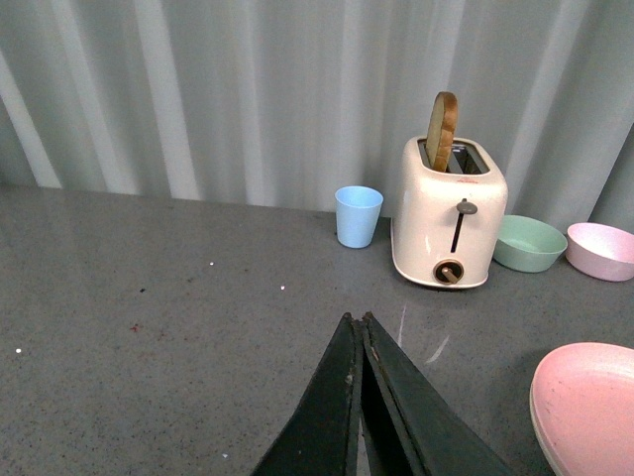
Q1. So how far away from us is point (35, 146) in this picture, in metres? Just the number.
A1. 0.781

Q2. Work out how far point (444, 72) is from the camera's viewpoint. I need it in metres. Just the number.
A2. 0.607

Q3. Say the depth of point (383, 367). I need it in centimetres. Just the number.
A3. 7.7

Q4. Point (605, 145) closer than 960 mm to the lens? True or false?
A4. true

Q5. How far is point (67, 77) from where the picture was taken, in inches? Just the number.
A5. 27.9

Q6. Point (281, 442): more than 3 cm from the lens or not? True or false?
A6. true

